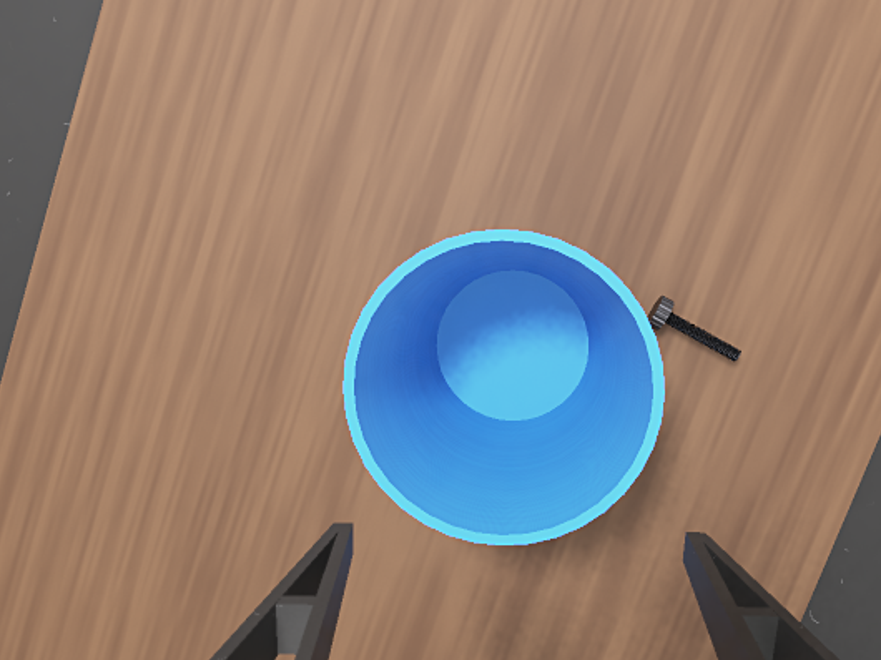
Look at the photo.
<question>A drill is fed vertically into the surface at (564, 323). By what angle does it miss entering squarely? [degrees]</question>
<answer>0 deg.</answer>
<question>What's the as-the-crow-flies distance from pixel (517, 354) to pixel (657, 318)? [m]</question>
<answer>0.052 m.</answer>
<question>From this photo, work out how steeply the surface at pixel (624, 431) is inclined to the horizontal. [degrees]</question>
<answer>81 deg.</answer>
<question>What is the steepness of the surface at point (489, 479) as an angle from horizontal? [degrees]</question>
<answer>81 deg.</answer>
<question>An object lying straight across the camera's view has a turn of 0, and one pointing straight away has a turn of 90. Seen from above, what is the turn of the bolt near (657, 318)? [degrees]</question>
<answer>29 deg.</answer>
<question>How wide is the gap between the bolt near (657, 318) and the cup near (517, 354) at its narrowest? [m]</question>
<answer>0.017 m.</answer>
